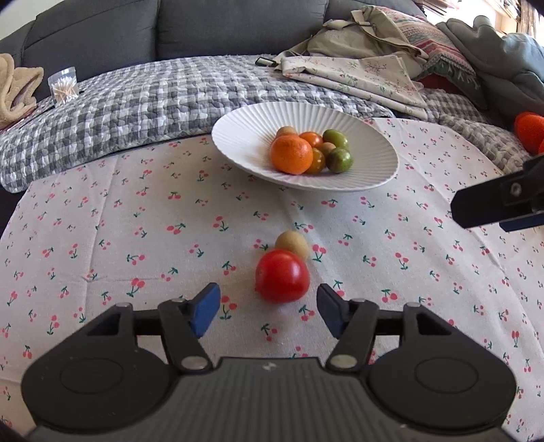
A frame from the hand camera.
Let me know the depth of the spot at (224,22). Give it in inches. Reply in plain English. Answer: In camera coordinates, the spot at (224,22) has a depth of 23.6 inches.
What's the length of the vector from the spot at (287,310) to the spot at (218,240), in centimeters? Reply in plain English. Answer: The estimated distance from the spot at (218,240) to the spot at (287,310) is 8.4 centimeters.
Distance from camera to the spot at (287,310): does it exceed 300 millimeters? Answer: no
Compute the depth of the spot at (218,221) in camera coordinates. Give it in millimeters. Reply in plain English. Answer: In this image, the depth of the spot at (218,221) is roughly 230 millimeters.
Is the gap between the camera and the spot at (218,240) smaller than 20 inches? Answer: yes
